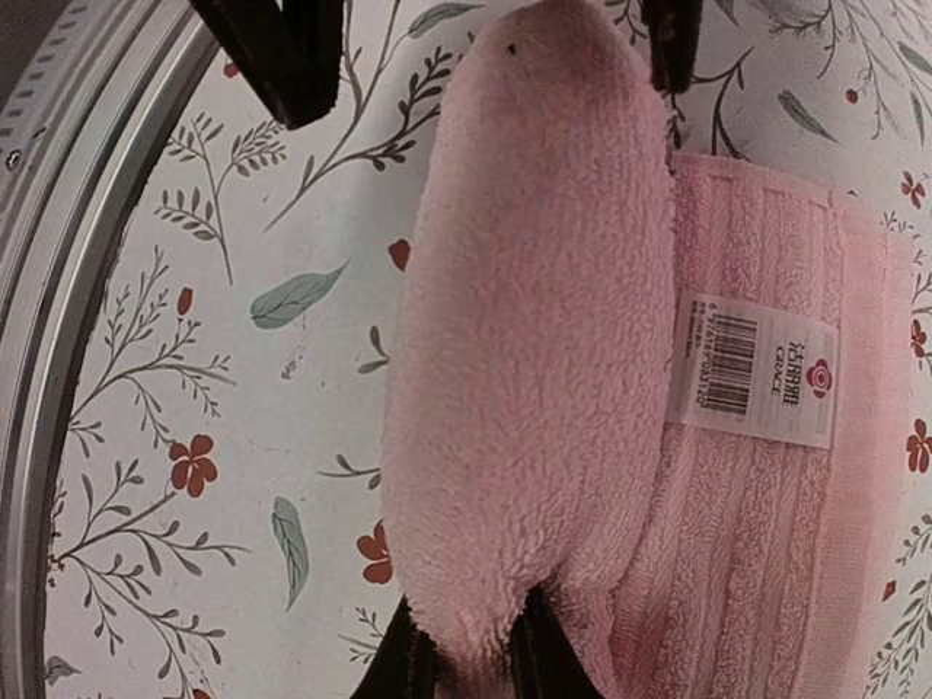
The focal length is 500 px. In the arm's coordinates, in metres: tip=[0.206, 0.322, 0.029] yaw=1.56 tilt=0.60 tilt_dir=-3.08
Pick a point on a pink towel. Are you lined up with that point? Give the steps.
Pink towel: at (529, 382)
Going straight down, the gripper lands at: (479, 567)
Error right in the picture ≈ 0.011 m
Error up in the picture ≈ 0.043 m
Picture right, in the arm's axes = (cos(yaw), sin(yaw)) = (cos(1.56), sin(1.56)) = (0.011, 1.000)
Picture up, in the arm's axes = (-sin(yaw), cos(yaw)) = (-1.000, 0.011)
Move = error right × picture right + error up × picture up = 0.011 × (0.011, 1.000) + 0.043 × (-1.000, 0.011) = (-0.043, 0.011) m
Target = tip + move = (0.206, 0.322) + (-0.043, 0.011) = (0.163, 0.333) m
Distance to move = √((-0.043)² + 0.011²) = 0.044 m
Lined up (within 0.02 m)? 0.044 ≥ 0.02, so no
